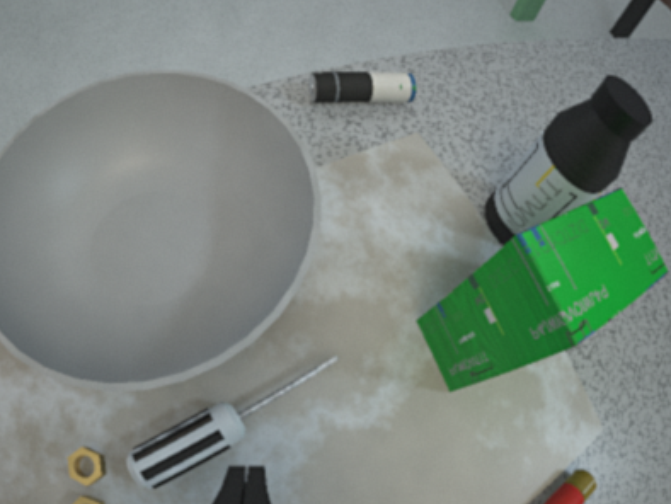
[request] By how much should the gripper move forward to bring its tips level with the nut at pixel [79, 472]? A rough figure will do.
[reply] Roughly 2 inches.
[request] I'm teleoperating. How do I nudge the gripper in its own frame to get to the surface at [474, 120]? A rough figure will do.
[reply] Right 6 inches, up 5 inches and forward 8 inches.
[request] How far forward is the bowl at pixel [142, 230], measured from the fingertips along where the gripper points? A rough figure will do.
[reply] Roughly 5 inches.
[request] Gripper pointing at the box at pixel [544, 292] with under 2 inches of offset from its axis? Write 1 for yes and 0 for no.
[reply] 0
